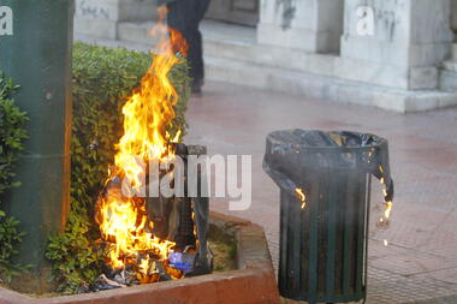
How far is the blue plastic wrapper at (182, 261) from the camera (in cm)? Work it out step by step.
Edge pixels: (168, 258), (193, 258)
True size ≈ 13.6 cm
Size in the image = 193 − 168 = 25 px
Focal length ≈ 1180 px
Depth = focal length × true size ÷ size in the image = 1180 × 13.6 ÷ 25 = 641.9 cm
